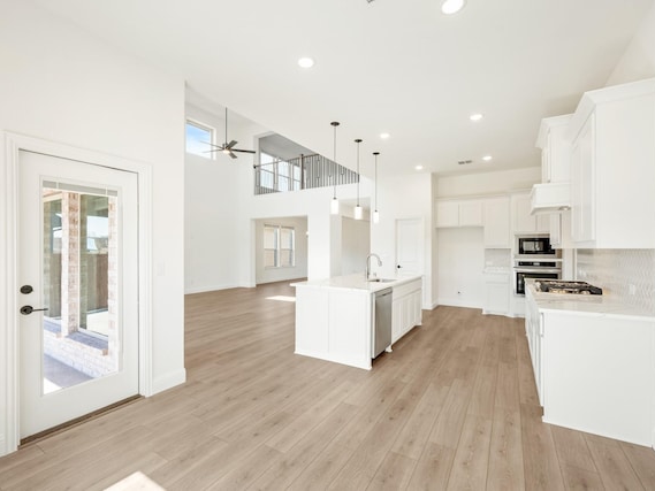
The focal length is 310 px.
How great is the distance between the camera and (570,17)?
227 centimetres

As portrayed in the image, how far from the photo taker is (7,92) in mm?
2106

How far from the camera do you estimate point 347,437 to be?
90.7 inches

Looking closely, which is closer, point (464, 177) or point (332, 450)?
point (332, 450)

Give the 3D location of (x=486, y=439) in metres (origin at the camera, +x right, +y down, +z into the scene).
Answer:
(1.17, 1.43, 2.29)

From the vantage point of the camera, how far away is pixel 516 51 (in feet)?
8.77

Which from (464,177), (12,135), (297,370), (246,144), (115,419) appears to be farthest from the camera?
(246,144)

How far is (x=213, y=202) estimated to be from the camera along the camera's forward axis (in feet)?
32.2

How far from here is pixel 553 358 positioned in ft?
8.07

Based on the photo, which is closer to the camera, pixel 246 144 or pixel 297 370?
pixel 297 370

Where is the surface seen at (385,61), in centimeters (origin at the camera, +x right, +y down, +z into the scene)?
(53, -168, 285)

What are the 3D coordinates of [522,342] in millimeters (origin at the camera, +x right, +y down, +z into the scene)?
(2881, 1431, 4610)

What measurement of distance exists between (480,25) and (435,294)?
572 cm

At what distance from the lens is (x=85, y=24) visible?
95.9 inches

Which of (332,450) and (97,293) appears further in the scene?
(97,293)

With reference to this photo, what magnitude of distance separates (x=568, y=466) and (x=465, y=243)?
564cm

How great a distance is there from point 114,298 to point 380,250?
5.74 metres

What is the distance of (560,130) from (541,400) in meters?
2.74

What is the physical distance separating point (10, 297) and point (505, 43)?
4.14 meters

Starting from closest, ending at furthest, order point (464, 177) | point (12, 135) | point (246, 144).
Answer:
point (12, 135) < point (464, 177) < point (246, 144)

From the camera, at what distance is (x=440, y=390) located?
308 centimetres

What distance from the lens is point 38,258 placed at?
2305 mm

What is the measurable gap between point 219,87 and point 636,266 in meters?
4.18
